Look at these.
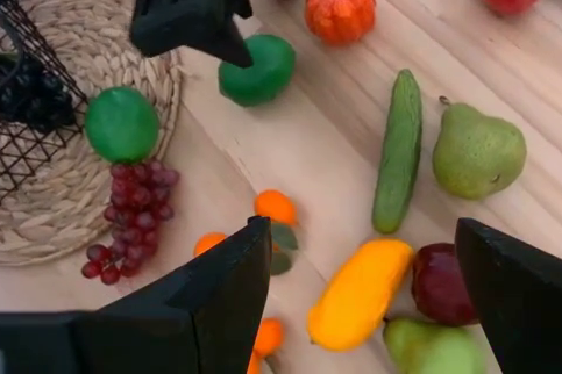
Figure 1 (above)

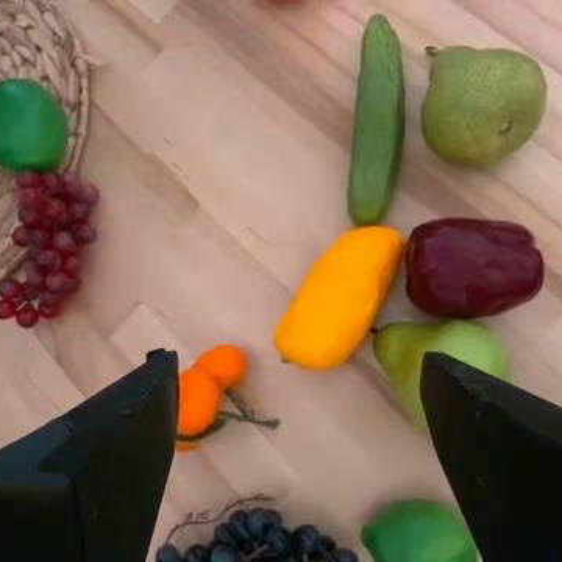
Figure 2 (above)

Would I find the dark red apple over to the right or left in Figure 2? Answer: right
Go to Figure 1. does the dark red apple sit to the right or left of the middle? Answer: right
